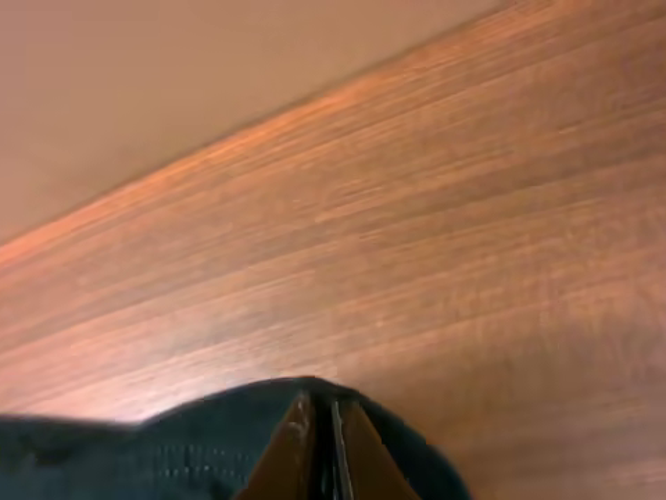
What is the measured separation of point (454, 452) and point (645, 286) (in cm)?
10.9

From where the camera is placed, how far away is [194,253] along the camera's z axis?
0.287 m

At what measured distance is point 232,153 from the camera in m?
0.302

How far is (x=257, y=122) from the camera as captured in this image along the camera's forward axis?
0.302m

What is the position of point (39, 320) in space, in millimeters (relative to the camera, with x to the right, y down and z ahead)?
(-210, 50, 320)

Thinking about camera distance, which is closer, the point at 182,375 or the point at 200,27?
the point at 200,27

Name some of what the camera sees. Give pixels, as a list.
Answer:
- black cloth (171, 445)

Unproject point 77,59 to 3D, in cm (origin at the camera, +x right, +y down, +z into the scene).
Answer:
(-13.2, -9.8, 22.9)

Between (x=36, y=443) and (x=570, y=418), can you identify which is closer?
(x=570, y=418)

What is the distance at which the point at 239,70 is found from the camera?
261mm

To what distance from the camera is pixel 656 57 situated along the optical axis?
0.724 ft

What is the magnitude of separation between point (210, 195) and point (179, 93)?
0.066 meters

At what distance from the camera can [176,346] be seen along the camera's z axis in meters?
0.269

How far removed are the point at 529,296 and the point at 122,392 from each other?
0.238 metres

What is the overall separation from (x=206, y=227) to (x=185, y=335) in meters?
0.069

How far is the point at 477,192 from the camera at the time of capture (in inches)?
9.12

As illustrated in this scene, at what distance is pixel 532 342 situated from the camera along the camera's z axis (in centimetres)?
20.0

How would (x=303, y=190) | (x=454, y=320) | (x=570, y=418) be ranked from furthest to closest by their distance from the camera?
(x=303, y=190) → (x=454, y=320) → (x=570, y=418)
